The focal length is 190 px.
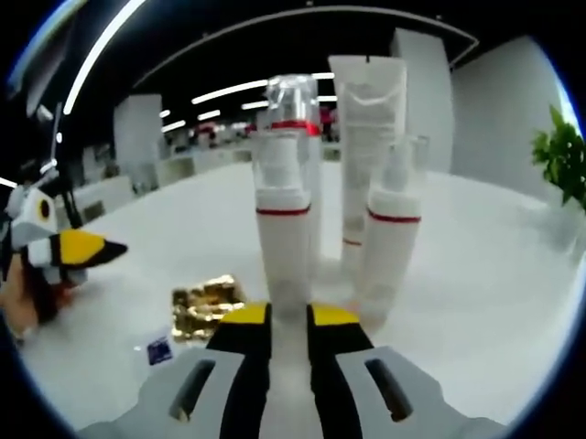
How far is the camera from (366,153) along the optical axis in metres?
0.12

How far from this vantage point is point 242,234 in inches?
10.33

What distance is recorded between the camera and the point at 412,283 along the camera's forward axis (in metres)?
0.15

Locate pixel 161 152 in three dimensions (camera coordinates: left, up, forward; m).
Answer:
(2.749, 1.423, 3.308)

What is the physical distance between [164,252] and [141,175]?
4.23m

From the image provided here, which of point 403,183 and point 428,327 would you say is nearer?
point 403,183

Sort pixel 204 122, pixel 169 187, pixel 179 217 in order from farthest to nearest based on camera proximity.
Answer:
pixel 204 122, pixel 169 187, pixel 179 217

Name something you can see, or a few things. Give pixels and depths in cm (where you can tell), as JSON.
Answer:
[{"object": "tall white tube", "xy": [366, 137], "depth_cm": 12.0}, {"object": "table", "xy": [476, 274]}, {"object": "clear-capped bottle", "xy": [295, 114]}, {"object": "gold foil packet", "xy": [203, 306], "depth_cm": 14.1}, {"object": "slim pump bottle", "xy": [282, 240], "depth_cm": 10.6}]

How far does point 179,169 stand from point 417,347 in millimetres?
3776

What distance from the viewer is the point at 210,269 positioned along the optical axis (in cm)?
19.2

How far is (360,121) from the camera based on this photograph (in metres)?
0.12

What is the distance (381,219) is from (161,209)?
46.0 cm

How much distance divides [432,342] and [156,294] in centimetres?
24.5

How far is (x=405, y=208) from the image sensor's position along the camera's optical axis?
0.08 m

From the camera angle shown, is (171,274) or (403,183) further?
(171,274)

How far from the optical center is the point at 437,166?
194.2 cm

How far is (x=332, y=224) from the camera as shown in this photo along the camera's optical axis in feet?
0.91

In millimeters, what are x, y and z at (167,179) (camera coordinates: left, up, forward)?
(2266, 721, 3004)
